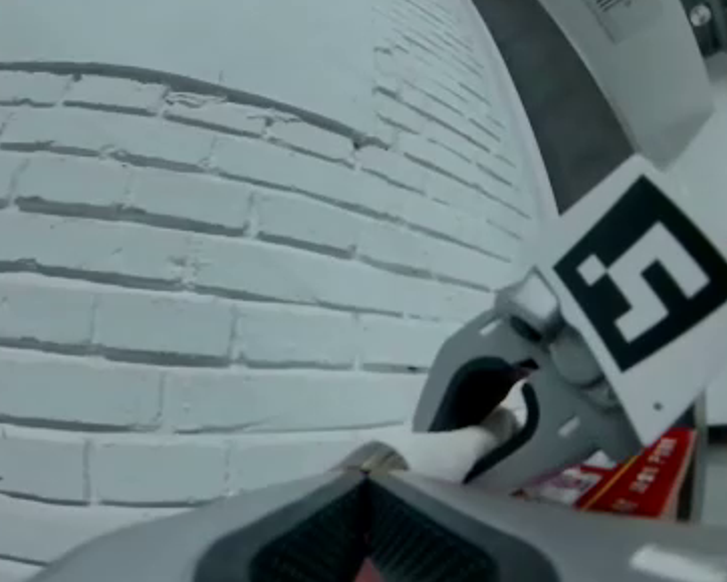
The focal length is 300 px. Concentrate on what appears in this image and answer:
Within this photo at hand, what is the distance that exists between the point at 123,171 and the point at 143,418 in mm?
234

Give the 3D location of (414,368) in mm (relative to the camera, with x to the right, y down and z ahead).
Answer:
(61, 91, 349)

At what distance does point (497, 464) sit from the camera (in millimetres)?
137

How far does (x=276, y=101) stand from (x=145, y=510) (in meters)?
0.46

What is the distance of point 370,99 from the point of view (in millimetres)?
436

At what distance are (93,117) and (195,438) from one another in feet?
1.13

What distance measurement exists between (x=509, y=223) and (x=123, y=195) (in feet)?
1.93

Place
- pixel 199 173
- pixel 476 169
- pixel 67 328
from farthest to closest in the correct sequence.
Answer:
pixel 476 169
pixel 199 173
pixel 67 328

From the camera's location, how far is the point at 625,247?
9.0 cm

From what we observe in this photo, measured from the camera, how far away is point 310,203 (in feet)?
1.10

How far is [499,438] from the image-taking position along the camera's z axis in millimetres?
175

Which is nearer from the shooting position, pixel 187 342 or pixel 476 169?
pixel 187 342

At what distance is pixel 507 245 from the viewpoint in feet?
1.71

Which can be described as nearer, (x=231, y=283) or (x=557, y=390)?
(x=557, y=390)

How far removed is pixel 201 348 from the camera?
9.49 inches

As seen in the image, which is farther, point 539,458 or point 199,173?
point 199,173

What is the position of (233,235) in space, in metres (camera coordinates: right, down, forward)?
(-0.126, -0.056, 0.283)

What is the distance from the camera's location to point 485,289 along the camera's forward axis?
1.489 feet

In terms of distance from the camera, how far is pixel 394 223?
0.39m

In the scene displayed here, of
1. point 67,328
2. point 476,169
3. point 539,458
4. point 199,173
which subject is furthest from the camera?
point 476,169

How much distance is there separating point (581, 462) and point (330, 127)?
0.43m

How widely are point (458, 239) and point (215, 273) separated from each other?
344 millimetres

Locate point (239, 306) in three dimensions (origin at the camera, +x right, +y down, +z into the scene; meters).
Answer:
(-0.115, 0.013, 0.269)
